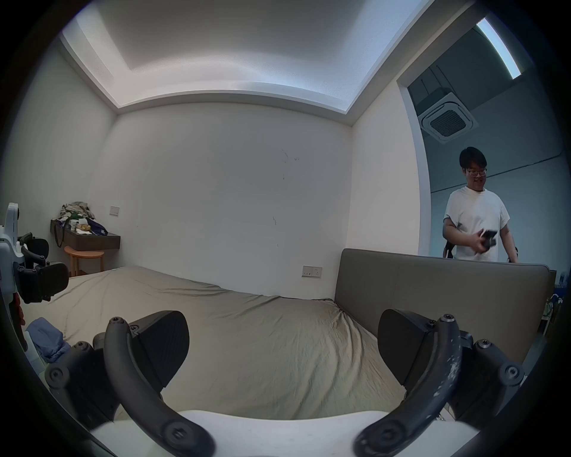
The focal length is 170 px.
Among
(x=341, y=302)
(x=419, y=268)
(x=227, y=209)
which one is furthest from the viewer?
(x=227, y=209)

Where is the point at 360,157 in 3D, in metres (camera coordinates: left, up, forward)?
(-0.709, 0.681, 1.414)

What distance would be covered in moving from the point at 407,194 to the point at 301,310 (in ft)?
3.482

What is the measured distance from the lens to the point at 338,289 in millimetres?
1363

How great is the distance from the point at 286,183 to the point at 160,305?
1.344 m

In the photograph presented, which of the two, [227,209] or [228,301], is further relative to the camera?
[227,209]

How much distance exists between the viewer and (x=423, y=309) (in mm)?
504

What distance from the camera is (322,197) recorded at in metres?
1.506

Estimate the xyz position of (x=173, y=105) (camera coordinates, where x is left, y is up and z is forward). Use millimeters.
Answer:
(1335, 1476, 1355)

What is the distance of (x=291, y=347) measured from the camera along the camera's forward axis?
67.2 cm

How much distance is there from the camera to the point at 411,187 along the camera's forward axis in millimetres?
777

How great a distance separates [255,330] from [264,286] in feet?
2.018

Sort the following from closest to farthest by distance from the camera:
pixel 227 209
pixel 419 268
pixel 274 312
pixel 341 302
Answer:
pixel 419 268 < pixel 274 312 < pixel 341 302 < pixel 227 209

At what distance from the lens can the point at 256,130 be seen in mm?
1472

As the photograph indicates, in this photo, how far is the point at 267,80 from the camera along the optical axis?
4.729ft

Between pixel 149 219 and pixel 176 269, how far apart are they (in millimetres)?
563

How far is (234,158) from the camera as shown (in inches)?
56.26

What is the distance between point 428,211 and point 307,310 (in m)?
1.040

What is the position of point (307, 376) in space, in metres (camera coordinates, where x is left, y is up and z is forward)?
(-0.083, -0.551, 0.468)

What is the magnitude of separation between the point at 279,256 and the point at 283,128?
124.7 centimetres

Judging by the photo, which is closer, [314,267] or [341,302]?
[341,302]

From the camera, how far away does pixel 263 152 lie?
1466 millimetres

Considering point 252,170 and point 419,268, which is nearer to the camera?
point 419,268
